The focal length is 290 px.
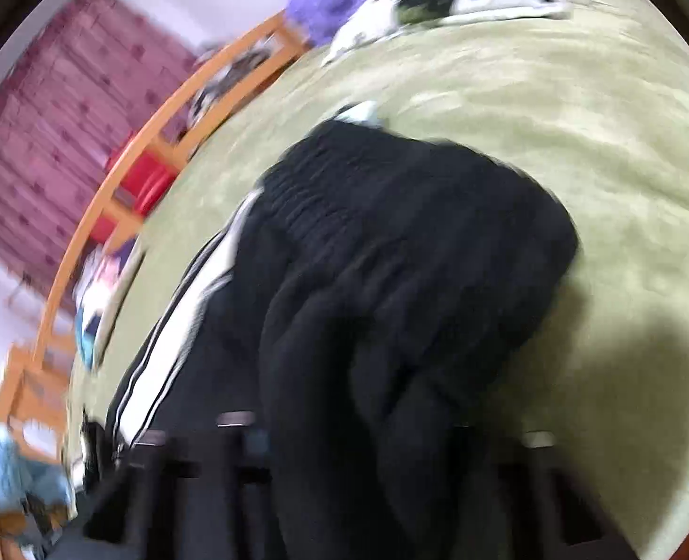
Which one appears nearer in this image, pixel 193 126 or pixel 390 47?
pixel 390 47

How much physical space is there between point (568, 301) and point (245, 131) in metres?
0.675

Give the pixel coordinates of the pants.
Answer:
(386, 251)

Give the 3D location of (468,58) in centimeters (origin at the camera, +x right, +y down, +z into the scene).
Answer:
(10.8, -19.7, 18.5)

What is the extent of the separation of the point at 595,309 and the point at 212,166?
67.2 cm

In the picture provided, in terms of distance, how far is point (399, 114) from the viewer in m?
0.193

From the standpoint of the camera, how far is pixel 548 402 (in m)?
0.062

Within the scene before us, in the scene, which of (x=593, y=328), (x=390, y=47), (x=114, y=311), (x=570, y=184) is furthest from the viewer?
(x=114, y=311)

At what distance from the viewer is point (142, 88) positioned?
1.468m

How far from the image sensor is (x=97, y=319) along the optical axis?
1.644ft

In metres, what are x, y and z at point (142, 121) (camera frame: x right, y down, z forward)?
(-1.539, -1.229, 1.592)

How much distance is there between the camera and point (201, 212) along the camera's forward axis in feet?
1.284

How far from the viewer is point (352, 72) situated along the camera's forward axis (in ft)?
1.154

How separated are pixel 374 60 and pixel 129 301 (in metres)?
0.635

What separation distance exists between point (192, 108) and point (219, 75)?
0.279 metres

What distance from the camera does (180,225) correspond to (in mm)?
459

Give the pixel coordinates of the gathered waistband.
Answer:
(339, 195)

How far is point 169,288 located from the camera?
1.044ft

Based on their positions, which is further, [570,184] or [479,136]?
[479,136]
